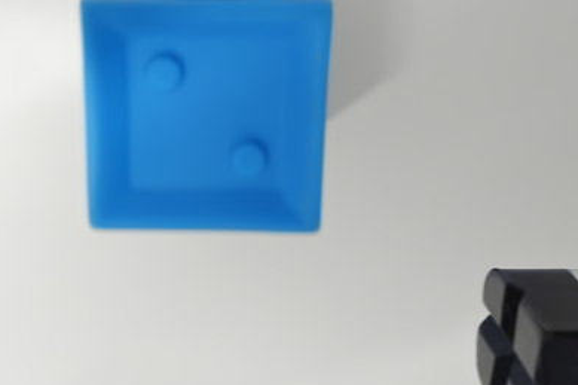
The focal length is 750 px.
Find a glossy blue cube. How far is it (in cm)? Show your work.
Pixel: (208, 54)
Edges: (86, 94), (324, 98)
Size in pixels = √((324 − 86)² + (98 − 94)²) = 238 px
Real size ≈ 5.2 cm
Distance = focal length × real size ÷ size in pixels = 750 × 5.2 ÷ 238 = 16.4 cm
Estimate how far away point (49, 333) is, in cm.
24.1
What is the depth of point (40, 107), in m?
0.219
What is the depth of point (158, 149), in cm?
17.0
